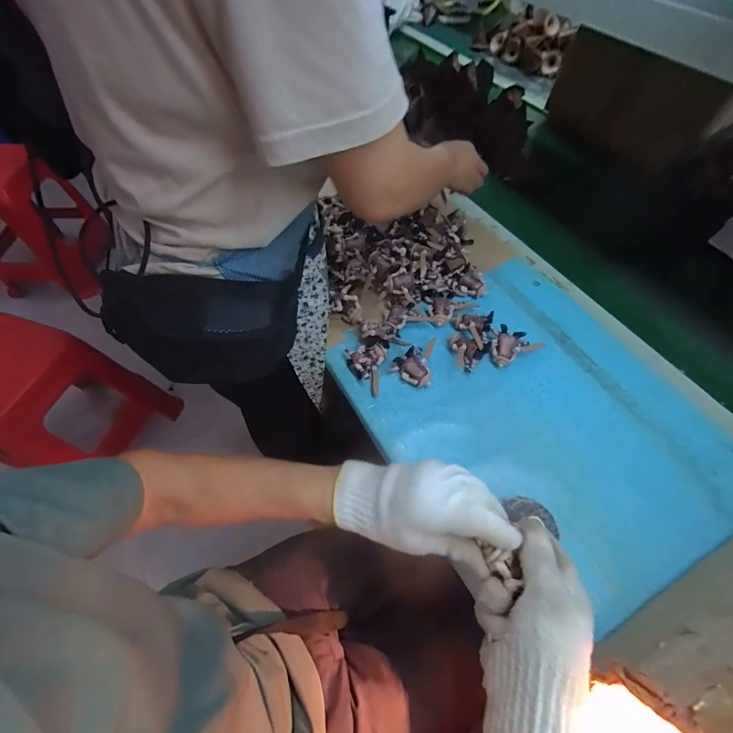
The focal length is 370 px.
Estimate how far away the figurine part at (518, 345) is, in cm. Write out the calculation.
Opposite edges: (500, 324), (541, 348)
Real span ≈ 7.2 cm
Span in the image = √((541 − 500)² + (348 − 324)²) = 48 px
Distance = focal length × real span ÷ span in the image = 370 × 7.2 ÷ 48 = 55.5 cm
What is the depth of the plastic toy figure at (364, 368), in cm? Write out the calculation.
Opposite edges: (375, 338), (375, 397)
Real span ≈ 8.7 cm
Span in the image = 397 − 338 = 59 px
Distance = focal length × real span ÷ span in the image = 370 × 8.7 ÷ 59 = 54.6 cm
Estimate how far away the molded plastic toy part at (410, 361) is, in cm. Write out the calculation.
Opposite edges: (389, 370), (435, 339)
Real span ≈ 8.4 cm
Span in the image = √((435 − 389)² + (370 − 339)²) = 55 px
Distance = focal length × real span ÷ span in the image = 370 × 8.4 ÷ 55 = 56.5 cm
